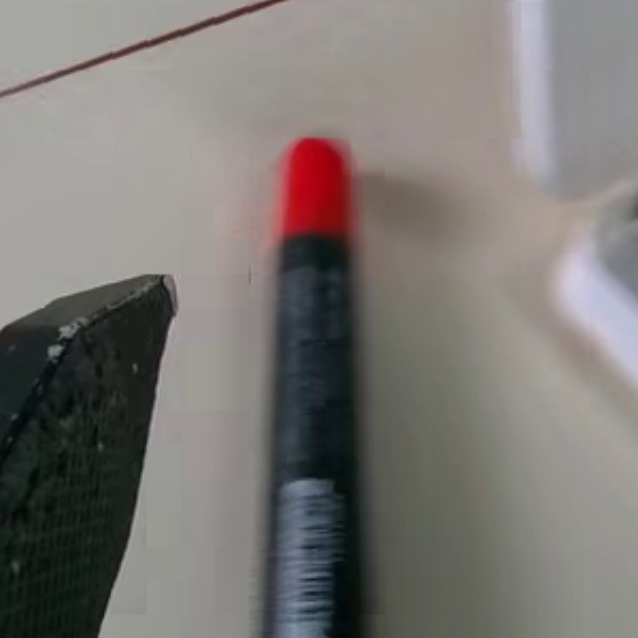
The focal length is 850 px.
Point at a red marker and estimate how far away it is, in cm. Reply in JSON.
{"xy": [307, 434], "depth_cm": 16.3}
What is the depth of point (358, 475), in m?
0.161
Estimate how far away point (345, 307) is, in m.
0.182
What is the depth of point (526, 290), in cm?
21.0
